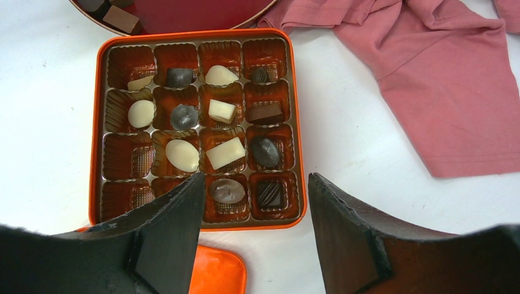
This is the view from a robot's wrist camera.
Q1. Before grasping the orange gridded tin near (x=134, y=174), does the gripper need to go left?
A1. yes

Q2. Measured only along the gripper's pointing direction, how far away from the fingertips is the orange gridded tin near (x=134, y=174) in inches?
A2. roughly 2.5 inches

